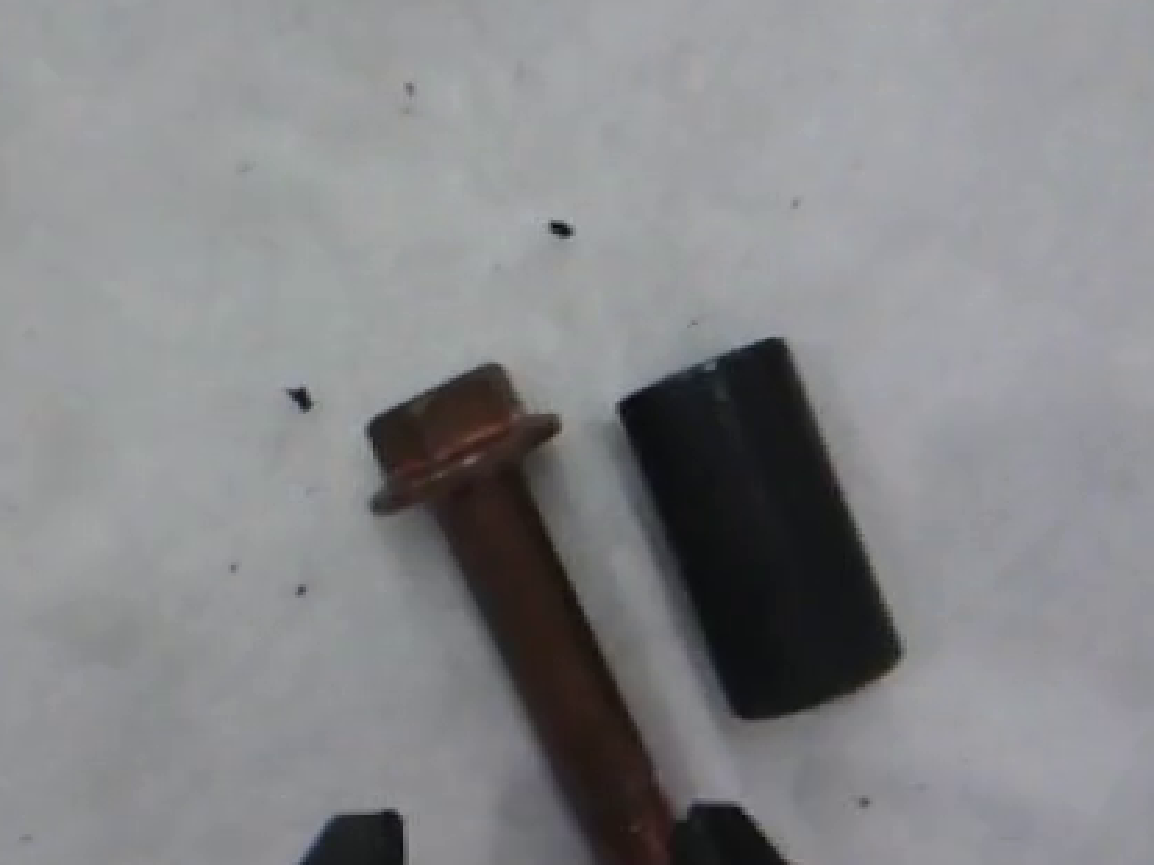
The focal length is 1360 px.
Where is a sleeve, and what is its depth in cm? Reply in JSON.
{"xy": [763, 524], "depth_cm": 12.8}
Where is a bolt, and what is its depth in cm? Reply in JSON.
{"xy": [510, 574], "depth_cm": 13.0}
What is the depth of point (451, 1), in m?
0.143
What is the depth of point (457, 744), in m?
0.147
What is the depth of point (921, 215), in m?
0.142
